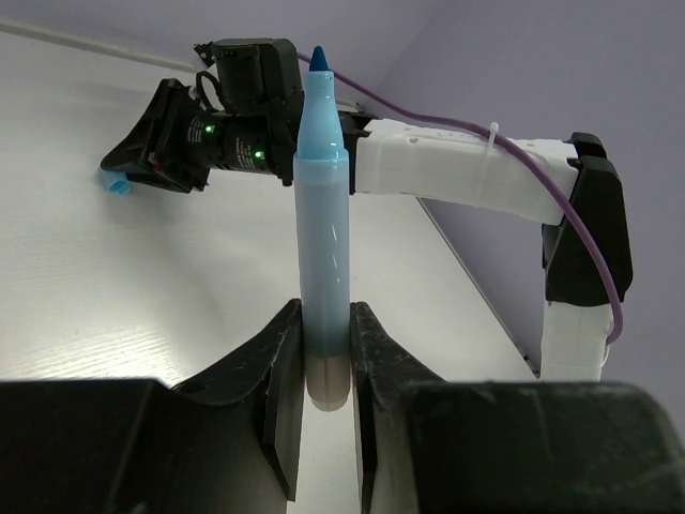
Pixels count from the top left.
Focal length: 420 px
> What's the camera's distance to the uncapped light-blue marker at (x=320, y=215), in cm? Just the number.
10.8
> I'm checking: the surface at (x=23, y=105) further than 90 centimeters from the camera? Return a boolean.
false
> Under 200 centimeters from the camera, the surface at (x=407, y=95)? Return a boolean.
true
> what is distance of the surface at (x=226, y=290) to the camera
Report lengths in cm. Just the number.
47.8
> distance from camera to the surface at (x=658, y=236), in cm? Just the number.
66.7
